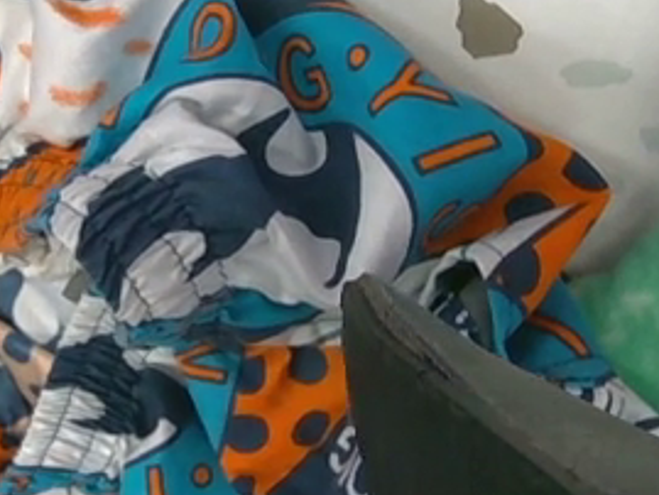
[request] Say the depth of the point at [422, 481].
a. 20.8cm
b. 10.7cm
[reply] b. 10.7cm
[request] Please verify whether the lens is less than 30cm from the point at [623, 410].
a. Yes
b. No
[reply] a. Yes
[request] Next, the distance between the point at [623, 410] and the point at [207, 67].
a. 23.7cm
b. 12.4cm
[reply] b. 12.4cm
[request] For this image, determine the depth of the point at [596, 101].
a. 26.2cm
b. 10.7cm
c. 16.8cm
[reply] a. 26.2cm
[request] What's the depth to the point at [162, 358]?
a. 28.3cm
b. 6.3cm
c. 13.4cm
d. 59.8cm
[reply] a. 28.3cm
